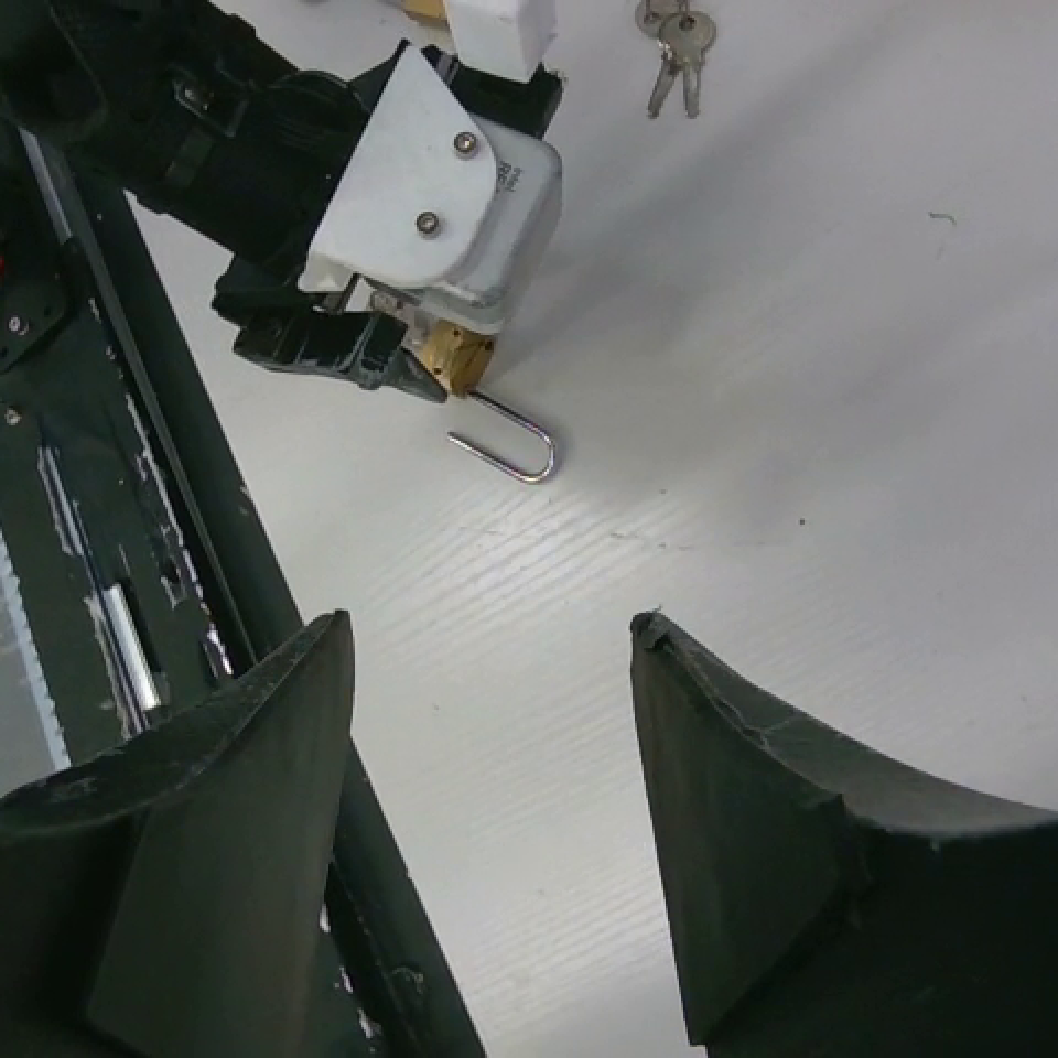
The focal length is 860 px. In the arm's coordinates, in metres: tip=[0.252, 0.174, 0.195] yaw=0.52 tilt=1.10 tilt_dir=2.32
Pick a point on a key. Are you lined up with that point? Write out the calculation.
Key: pixel (686, 34)
Spot straight below the gripper: (703, 650)
Offset right in the picture ~ 0.005 m
Offset up in the picture ~ 0.251 m
Picture right, in the arm's axes = (cos(yaw), sin(yaw)) = (cos(0.52), sin(0.52)) = (0.868, 0.497)
Picture up, in the arm's axes = (-sin(yaw), cos(yaw)) = (-0.497, 0.868)
Move = offset right * picture right + offset up * picture up = 0.005 * (0.868, 0.497) + 0.251 * (-0.497, 0.868) = (-0.120, 0.220) m
Target = tip + move = (0.252, 0.174) + (-0.120, 0.220) = (0.132, 0.394) m
Distance to move = sqrt((-0.120)**2 + 0.220**2) = 0.251 m
Lined up (within 0.02 m)? 0.251 >= 0.02, so no
